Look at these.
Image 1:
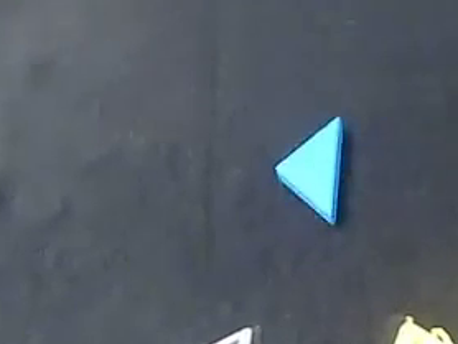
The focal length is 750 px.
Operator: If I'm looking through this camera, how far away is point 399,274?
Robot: 25.8 centimeters
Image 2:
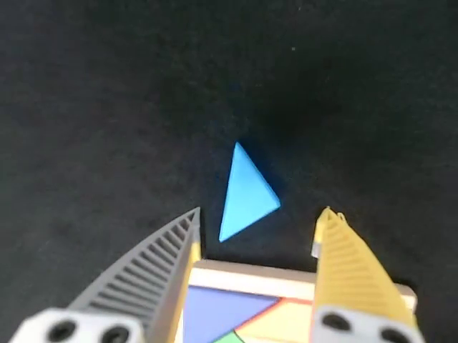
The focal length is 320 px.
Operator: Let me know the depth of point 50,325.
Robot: 7.1 centimeters
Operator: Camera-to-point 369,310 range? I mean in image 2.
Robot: 7.9 centimeters
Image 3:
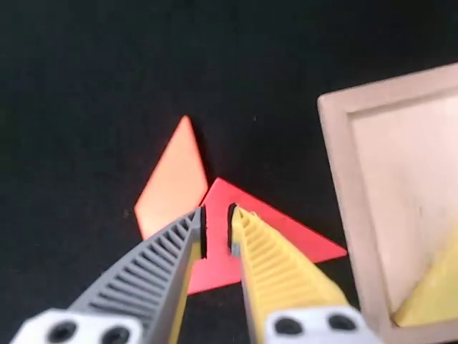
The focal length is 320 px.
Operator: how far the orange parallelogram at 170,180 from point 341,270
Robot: 9.1 centimeters
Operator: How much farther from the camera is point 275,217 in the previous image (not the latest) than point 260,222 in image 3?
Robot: 3.6 centimeters
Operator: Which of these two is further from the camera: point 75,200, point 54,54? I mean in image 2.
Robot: Point 75,200
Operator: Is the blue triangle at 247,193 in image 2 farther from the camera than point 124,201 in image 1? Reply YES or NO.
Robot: NO
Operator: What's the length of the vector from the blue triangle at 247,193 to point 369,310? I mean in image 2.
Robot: 7.2 centimeters
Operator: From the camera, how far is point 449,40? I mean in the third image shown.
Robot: 14.6 centimeters
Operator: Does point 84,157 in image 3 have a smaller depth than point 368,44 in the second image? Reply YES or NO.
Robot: NO
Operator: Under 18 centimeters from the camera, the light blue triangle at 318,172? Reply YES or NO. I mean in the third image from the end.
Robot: NO
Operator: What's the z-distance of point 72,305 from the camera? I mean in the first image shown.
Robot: 29.8 centimeters
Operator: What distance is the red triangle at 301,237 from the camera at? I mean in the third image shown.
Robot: 14.8 centimeters
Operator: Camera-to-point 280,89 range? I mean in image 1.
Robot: 32.3 centimeters
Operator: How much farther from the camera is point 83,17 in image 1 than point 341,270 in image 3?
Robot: 23.7 centimeters
